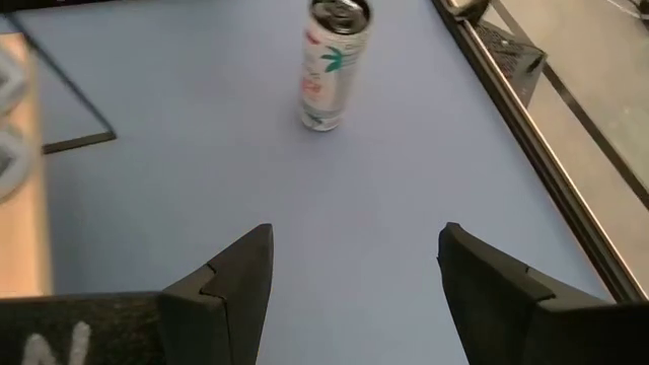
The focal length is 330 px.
**Question:** In the left-right direction, how far is the can at (330, 62) from the fingers? I need it in centimeters.
**Answer:** left 0.9

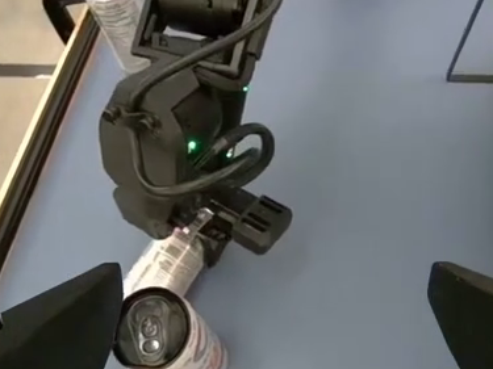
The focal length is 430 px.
**Question:** In the left-right direction, how far is the fallen silver can at (167, 259) from the fingers? I need it in centimeters.
**Answer:** left 7.3

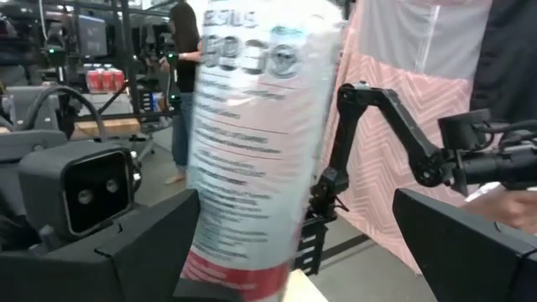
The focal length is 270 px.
**Question:** In the left-right direction, how far is the can at (261, 143) from the fingers? I need it in centimeters.
**Answer:** left 1.4

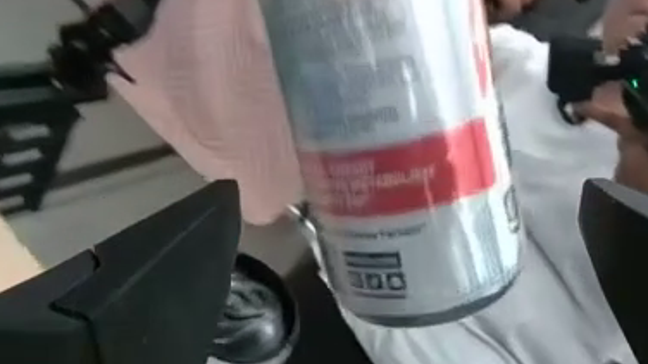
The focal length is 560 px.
**Question:** In the left-right direction, how far is the held can at (381, 87) from the fingers? I need it in centimeters.
**Answer:** left 0.5

